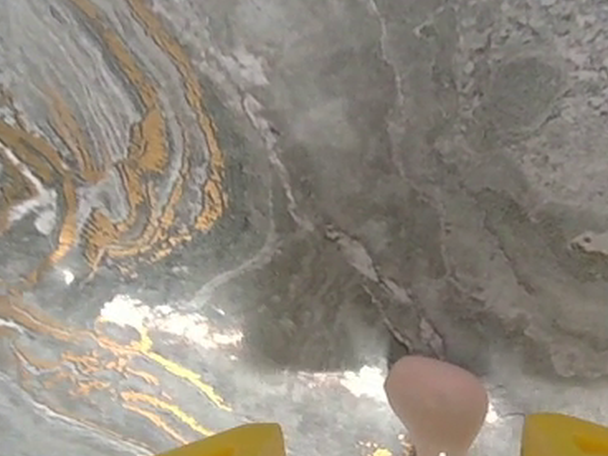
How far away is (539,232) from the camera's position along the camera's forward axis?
0.10 m

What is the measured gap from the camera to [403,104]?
9.4 cm

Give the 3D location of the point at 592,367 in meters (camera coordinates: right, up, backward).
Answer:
(0.047, -0.023, -0.101)

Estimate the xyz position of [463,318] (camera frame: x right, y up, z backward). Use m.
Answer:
(0.026, -0.015, -0.103)

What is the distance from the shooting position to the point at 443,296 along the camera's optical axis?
0.10 metres

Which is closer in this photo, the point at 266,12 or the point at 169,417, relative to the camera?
the point at 266,12

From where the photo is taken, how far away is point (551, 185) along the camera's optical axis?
0.306ft

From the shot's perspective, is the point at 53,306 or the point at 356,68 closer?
the point at 356,68

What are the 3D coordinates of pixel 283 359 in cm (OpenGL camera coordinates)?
(-0.3, -2.2, -11.1)

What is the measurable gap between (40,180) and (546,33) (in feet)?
0.27

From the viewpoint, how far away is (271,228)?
0.342 feet

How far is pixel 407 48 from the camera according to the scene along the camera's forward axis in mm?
91

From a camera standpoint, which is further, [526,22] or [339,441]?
[339,441]

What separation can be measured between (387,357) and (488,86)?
0.155 feet

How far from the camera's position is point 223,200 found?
105 millimetres

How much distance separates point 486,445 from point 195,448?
52 mm

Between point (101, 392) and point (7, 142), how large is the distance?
0.149 feet

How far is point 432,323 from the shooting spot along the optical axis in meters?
0.10

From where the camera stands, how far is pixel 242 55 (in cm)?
9.7

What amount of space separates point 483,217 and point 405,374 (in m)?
0.03

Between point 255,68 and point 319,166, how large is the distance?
0.057 feet
